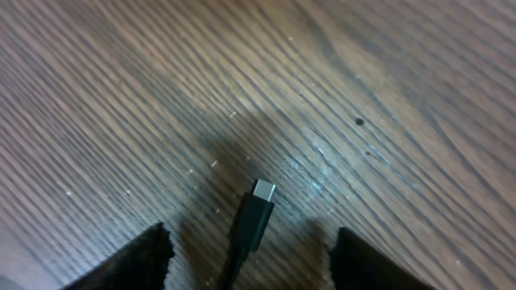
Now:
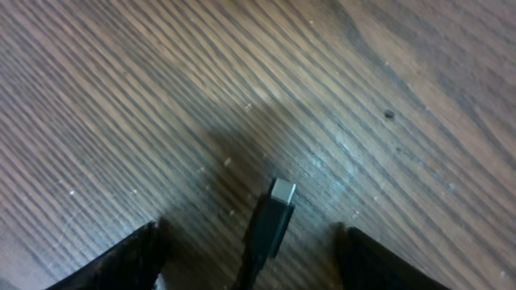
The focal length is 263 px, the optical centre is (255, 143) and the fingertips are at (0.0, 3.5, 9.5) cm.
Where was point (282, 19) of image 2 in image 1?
[264, 36]
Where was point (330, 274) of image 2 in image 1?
[308, 265]
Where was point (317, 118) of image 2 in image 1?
[295, 124]
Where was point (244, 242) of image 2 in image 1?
[229, 237]
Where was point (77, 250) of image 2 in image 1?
[74, 247]
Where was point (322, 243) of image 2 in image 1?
[299, 238]
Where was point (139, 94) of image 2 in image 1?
[133, 102]
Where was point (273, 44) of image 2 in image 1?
[256, 58]
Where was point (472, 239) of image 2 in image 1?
[432, 233]
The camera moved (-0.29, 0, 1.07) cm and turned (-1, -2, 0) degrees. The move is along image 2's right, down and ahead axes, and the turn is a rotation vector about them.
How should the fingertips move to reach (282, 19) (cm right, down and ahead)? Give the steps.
Same point in image 1: (264, 36)
Lens distortion: small
Without the rotation = (264, 36) rotated by (1, 2, 0) degrees = (273, 30)
Disparity in y = 30 - 19 = 11 px
Pixels from centre = 30 - 143 = -113 px
Depth = (focal length * move down - pixels from centre * move ahead) / disparity = (263 * 0 - (-113) * 1.07) / 11 = (0 - (-120.91)) / 11 = 120.91 / 11 = 11.0 cm
Right of the camera = (x - centre x) * depth / focal length = (282 - 255) * 11.0 / 263 = 1.1 cm
Down from the camera = (y - centre y) * depth / focal length = (19 - 143) * 11.0 / 263 = -5.2 cm
From the fingertips = (right, down, depth) - fingertips = (1.1, -5.2, 11.0) - (0.0, 3.5, 9.5) = (1.1, -8.7, 1.5) cm
Is that point where the fingertips would close? no
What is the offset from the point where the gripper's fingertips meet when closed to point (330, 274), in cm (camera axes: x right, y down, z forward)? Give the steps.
Same point in image 1: (308, 265)
Lens distortion: small
Without the rotation = (308, 265) rotated by (1, 2, 0) degrees = (317, 260)
Disparity in y = 260 - 274 = -14 px
Pixels from centre = 260 - 143 = 117 px
Depth = (focal length * move down - pixels from centre * move ahead) / disparity = (263 * 0 - 117 * 1.07) / (-14) = (0 - 125.19) / (-14) = -125.19 / (-14) = 8.9 cm
Right of the camera = (x - centre x) * depth / focal length = (330 - 255) * 8.9 / 263 = 2.5 cm
Down from the camera = (y - centre y) * depth / focal length = (274 - 143) * 8.9 / 263 = 4.4 cm
From the fingertips = (right, down, depth) - fingertips = (2.5, 4.4, 8.9) - (0.0, 3.5, 9.5) = (2.5, 0.9, -0.6) cm
Is that point where the fingertips would close? maybe
